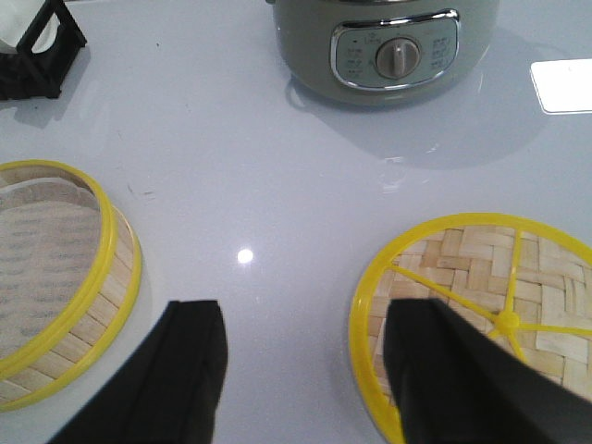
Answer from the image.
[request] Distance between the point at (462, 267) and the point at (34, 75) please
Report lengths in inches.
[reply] 21.4
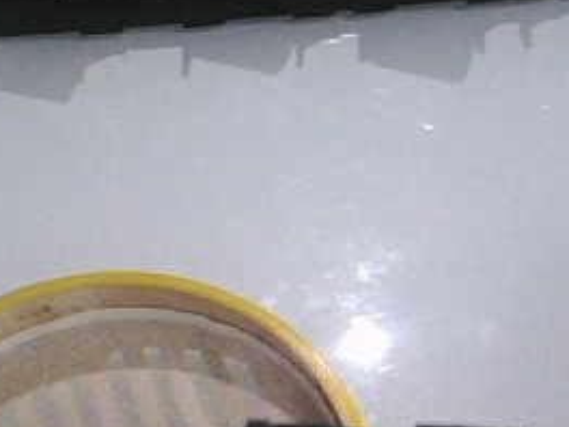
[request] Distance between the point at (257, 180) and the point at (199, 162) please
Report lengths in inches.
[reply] 1.3
